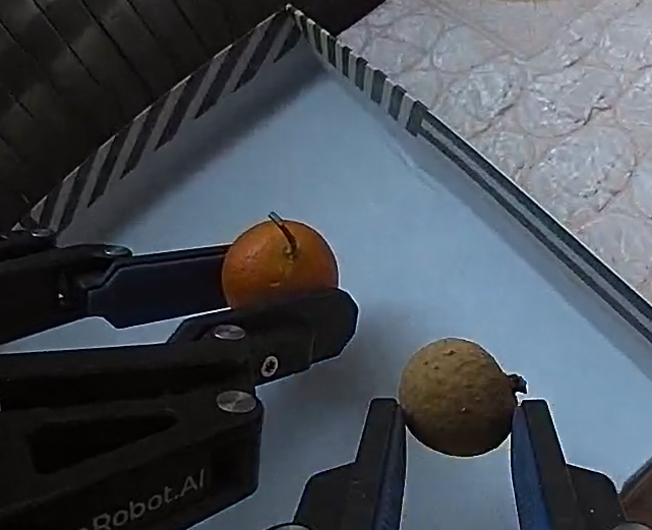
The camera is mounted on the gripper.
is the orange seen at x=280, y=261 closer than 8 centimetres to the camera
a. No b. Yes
a
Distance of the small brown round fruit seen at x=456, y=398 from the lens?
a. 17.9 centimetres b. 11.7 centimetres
b
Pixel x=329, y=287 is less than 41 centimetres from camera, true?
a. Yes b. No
a
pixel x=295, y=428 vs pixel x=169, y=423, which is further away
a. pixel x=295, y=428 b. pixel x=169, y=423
a
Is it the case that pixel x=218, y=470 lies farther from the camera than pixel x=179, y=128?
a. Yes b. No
b
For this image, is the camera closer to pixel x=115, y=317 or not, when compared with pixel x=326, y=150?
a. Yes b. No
a
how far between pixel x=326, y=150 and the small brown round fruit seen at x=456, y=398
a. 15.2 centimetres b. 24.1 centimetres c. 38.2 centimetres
a
